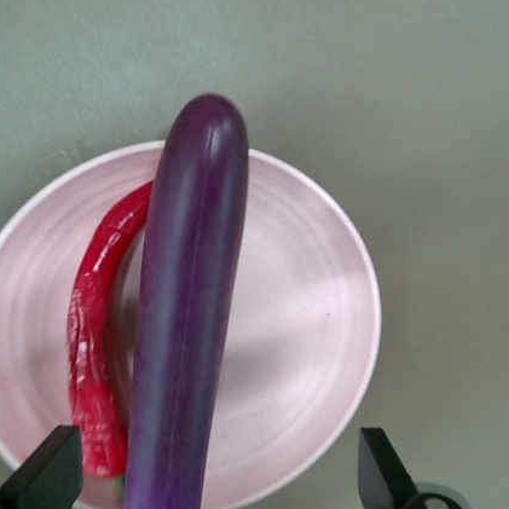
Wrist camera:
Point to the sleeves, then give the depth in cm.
Not in this picture

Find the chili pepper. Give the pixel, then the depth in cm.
(98, 352), 21.7 cm

